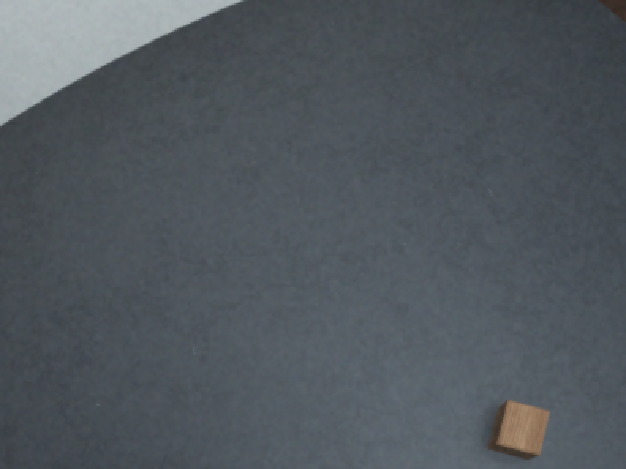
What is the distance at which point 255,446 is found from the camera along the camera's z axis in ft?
1.15

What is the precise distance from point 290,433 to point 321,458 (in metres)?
0.03

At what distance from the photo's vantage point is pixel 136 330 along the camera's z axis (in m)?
0.41

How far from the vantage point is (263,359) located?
38.3 centimetres

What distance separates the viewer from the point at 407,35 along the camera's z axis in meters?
0.55

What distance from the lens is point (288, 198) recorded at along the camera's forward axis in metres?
0.45

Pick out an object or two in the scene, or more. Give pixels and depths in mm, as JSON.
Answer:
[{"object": "cube", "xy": [519, 430], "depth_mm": 304}]

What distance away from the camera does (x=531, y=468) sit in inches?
12.50

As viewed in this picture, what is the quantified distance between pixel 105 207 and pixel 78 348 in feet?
0.47

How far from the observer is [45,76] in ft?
1.83

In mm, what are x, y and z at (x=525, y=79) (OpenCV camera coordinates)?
(225, -167, 500)

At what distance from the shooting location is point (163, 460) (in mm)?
349

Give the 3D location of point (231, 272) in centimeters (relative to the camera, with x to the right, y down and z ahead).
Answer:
(-6.8, 3.1, 42.3)
